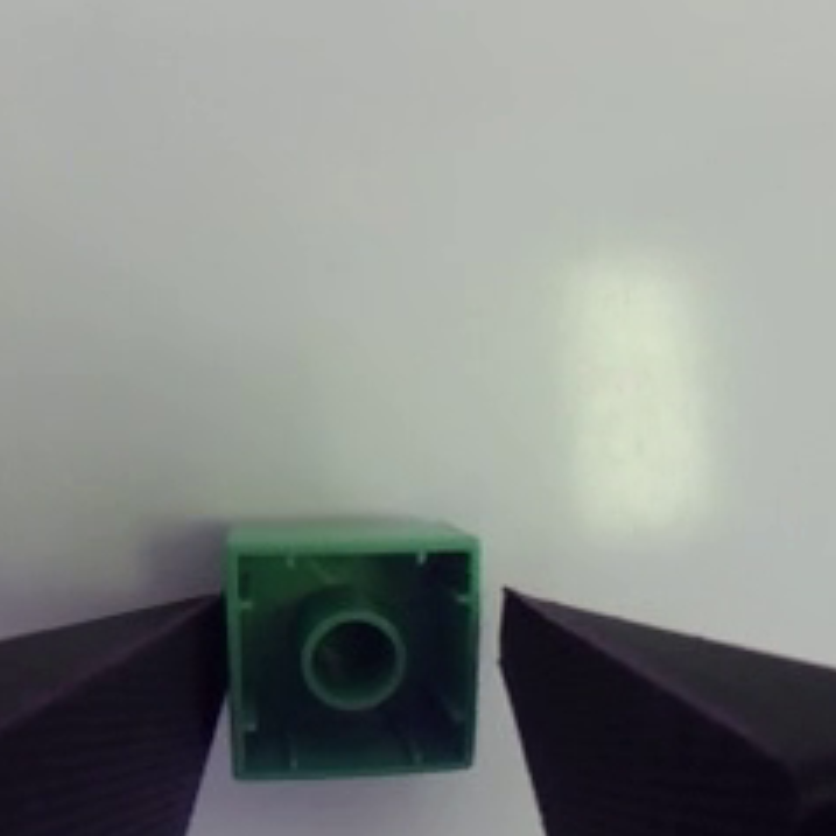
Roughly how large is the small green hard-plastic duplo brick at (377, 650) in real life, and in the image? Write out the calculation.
Real span ≈ 3.3 cm
Edge pixels: (229, 650), (477, 650)
Span in the image = 477 - 229 = 248 px
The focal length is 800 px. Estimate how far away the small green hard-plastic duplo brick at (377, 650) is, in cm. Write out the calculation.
Distance = focal length * real span / span in the image = 800 * 3.3 / 248 = 10.6 cm
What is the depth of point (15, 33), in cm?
11.1
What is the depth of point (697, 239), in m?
0.128
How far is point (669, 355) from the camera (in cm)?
12.7
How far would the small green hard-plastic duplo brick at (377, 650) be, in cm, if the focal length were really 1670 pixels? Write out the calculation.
Distance = focal length * real span / span in the image = 1670 * 3.3 / 248 = 22.2 cm
